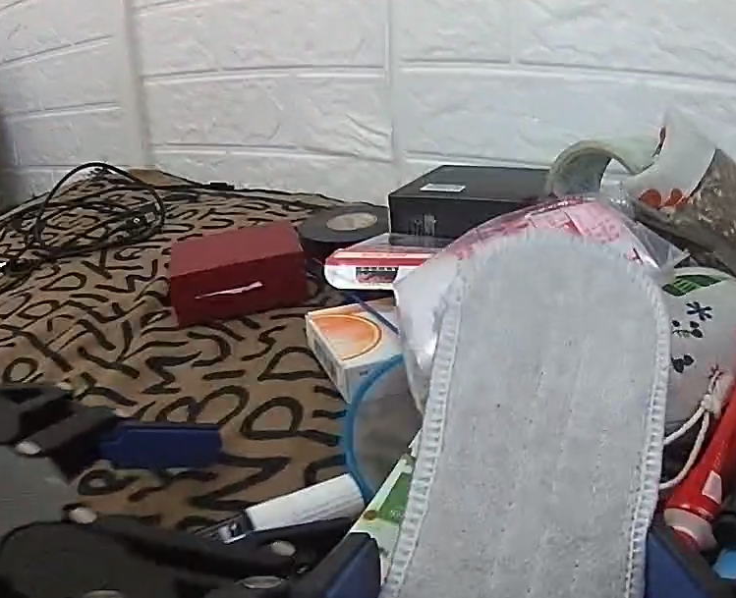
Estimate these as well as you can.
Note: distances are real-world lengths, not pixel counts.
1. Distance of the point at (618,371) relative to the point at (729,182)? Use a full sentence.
The distance from the point at (729,182) to the point at (618,371) is 23.0 centimetres.
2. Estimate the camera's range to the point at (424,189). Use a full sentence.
From the lens, the point at (424,189) is about 43.8 centimetres away.
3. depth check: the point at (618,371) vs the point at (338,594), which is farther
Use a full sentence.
Of the point at (618,371) and the point at (338,594), the camera is farther from the point at (618,371).
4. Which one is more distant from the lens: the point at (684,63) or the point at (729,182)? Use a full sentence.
Of the two, the point at (684,63) and the point at (729,182), the farther is the point at (684,63).
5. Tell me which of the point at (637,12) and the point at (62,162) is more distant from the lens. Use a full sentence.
Of the point at (637,12) and the point at (62,162), the one sitting further away is the point at (62,162).
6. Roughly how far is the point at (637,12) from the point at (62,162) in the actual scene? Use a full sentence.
The straight-line distance between the point at (637,12) and the point at (62,162) is 64.9 centimetres.
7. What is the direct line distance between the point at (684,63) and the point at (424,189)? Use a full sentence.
As the crow flies, the point at (684,63) to the point at (424,189) is 17.5 centimetres.
